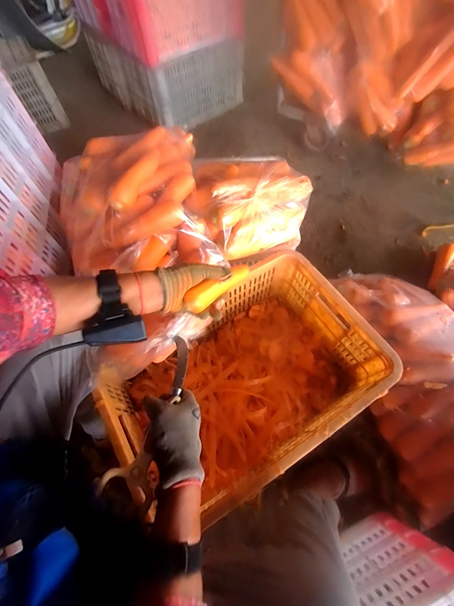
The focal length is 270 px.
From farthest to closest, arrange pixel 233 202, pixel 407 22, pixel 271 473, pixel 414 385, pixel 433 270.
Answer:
1. pixel 433 270
2. pixel 407 22
3. pixel 414 385
4. pixel 233 202
5. pixel 271 473

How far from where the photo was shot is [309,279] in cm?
62.4

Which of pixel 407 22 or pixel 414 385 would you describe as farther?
pixel 407 22

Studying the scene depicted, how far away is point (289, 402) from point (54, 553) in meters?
0.483

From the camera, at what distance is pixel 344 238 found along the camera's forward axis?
103.4 cm

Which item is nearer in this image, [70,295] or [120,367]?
[70,295]

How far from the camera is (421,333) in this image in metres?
0.631

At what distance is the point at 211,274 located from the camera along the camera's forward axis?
0.413 m

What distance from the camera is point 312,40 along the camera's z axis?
0.805 m

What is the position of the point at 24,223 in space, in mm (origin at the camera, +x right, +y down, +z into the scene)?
(-389, -152, 516)

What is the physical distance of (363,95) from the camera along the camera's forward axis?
0.850 metres

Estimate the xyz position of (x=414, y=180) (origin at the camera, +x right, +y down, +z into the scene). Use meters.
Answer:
(0.801, -0.523, 1.145)

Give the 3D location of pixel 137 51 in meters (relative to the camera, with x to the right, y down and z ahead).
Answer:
(-0.358, -1.008, 1.076)

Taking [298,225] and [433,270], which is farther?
[433,270]

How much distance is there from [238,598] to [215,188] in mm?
601

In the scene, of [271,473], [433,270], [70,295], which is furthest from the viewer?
[433,270]

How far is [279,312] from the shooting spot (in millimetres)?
769

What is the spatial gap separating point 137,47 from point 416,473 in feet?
5.435

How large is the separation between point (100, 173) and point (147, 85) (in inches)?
37.94

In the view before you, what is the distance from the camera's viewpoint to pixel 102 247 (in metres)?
0.484

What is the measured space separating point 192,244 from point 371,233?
31.18 inches

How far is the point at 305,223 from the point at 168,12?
0.925 m

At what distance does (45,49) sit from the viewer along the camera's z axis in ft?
4.617
